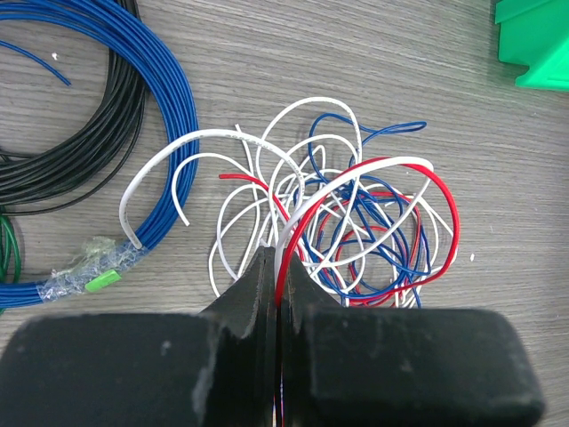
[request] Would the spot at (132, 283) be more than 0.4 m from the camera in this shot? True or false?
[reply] false
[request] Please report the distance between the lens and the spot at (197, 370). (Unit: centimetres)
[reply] ~3.1 cm
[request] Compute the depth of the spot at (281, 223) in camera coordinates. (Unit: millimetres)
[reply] ~216 mm
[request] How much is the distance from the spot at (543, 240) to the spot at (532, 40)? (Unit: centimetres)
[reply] ~17.1 cm
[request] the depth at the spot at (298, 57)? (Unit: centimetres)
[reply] ~20.9 cm
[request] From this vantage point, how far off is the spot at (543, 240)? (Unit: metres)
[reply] ~0.309 m
